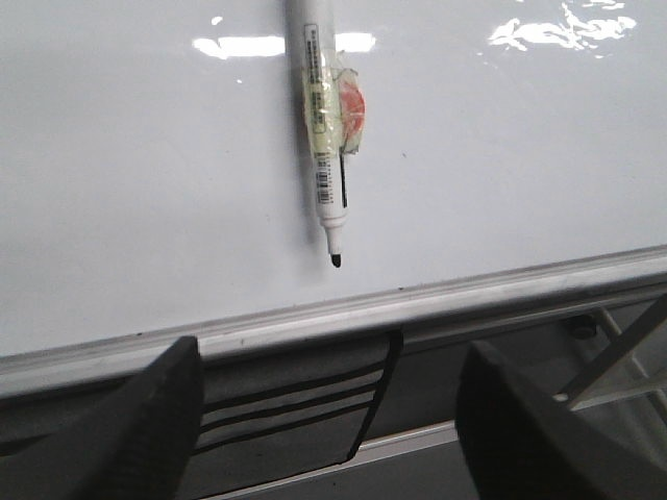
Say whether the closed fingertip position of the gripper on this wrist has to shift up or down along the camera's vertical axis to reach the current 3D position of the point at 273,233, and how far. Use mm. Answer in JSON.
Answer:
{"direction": "up", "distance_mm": 31}

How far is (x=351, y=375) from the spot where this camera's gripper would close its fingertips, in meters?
0.304

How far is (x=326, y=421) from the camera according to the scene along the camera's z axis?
47.0 cm

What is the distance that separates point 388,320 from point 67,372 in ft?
0.527

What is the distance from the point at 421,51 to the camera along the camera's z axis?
9.87 inches

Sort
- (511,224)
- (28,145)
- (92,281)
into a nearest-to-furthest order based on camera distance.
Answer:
(28,145)
(92,281)
(511,224)

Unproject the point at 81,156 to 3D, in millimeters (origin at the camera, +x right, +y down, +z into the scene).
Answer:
(-107, -31, 220)

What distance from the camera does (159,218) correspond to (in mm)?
237

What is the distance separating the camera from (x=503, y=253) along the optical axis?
0.299 metres

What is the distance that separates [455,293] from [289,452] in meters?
0.308

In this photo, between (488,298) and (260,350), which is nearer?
(260,350)

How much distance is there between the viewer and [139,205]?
0.763 feet

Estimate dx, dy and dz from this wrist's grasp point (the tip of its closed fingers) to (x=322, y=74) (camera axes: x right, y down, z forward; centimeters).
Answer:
(-0.4, -9.9, 10.1)

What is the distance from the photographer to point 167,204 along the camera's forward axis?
236mm

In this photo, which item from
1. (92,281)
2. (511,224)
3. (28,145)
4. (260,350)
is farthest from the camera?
(511,224)

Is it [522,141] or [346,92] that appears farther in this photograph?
[522,141]

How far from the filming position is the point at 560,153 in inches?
11.41

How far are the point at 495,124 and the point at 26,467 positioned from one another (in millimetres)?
257

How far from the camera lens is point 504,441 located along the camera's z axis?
90mm

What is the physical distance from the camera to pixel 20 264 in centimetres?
22.5

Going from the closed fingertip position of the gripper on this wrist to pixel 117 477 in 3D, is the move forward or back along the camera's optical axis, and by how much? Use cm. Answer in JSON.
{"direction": "back", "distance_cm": 4.6}

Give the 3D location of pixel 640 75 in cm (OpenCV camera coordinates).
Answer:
(17.0, -8.6, 28.9)

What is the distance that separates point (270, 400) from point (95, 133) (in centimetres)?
25.6

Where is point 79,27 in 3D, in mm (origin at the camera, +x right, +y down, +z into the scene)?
(-102, -81, 207)

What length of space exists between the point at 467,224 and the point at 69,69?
0.677 ft

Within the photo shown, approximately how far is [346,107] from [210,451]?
34.4cm

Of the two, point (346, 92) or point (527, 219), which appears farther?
point (527, 219)
